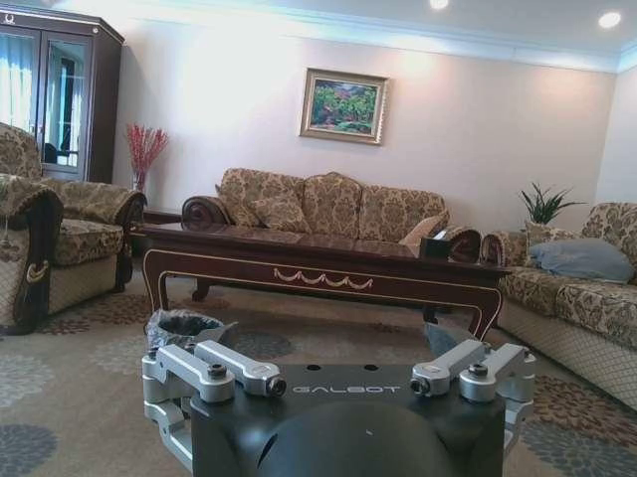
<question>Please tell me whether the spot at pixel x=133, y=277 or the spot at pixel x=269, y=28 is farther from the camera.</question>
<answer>The spot at pixel x=269, y=28</answer>
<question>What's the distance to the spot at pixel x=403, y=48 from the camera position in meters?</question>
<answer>3.72 m</answer>
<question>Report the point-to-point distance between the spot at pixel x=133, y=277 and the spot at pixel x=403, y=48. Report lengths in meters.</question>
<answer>3.17 m</answer>
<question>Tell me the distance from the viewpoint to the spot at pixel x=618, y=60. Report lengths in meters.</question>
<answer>3.74 m</answer>
